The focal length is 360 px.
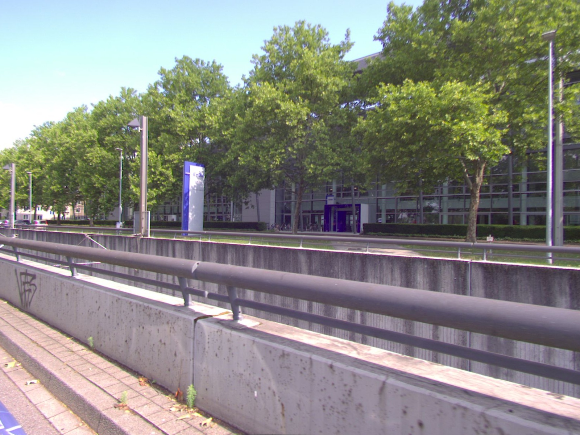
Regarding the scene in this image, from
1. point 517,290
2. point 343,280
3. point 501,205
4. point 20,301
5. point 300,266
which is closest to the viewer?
point 20,301

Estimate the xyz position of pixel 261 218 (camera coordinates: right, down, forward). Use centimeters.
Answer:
(-459, 8, 5814)

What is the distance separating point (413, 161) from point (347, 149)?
592 cm

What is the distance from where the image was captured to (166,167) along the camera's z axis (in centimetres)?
3146

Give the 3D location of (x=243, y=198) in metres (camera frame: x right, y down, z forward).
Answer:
(-4.08, -1.63, 31.03)

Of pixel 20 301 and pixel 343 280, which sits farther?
pixel 343 280

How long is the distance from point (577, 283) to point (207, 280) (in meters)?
11.5

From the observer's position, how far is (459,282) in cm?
874

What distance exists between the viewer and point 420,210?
5068 cm

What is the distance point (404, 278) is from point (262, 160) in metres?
16.9

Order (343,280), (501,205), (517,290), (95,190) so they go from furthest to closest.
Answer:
1. (95,190)
2. (501,205)
3. (343,280)
4. (517,290)

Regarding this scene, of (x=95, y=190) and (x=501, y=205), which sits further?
(x=95, y=190)

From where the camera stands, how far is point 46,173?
60.9 metres

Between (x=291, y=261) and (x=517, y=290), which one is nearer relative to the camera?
(x=517, y=290)

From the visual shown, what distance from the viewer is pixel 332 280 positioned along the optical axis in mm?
10938

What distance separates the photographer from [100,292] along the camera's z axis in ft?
67.8

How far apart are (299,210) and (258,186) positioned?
29046mm

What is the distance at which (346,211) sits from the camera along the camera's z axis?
49.2 meters

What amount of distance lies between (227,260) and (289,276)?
3.10 metres

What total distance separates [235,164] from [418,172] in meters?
14.7

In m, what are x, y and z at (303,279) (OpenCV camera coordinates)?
(0.41, 1.91, 11.53)

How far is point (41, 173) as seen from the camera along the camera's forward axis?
58.7 m

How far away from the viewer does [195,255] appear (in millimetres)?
15072
